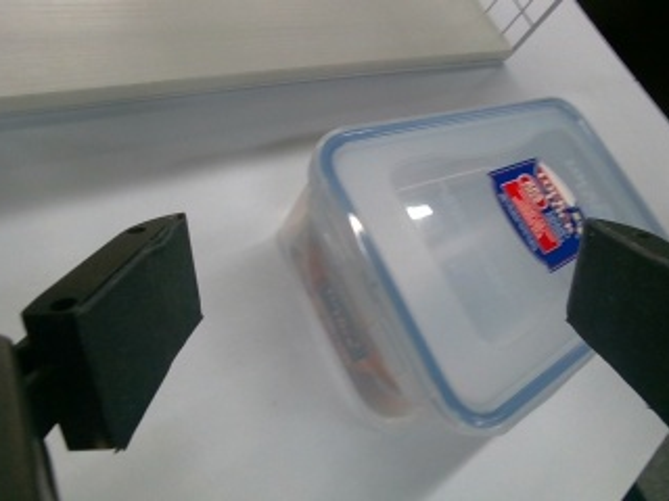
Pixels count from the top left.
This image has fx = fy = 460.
<question>Along the viewing direction, how far away is the container near x=431, y=230 (inches)?</question>
<answer>The photo places the container near x=431, y=230 at a depth of 6.8 in.</answer>
<question>the container near x=431, y=230 how wide
Report lengths in inches.</question>
<answer>Side to side, the width of the container near x=431, y=230 is about 4.8 in.</answer>
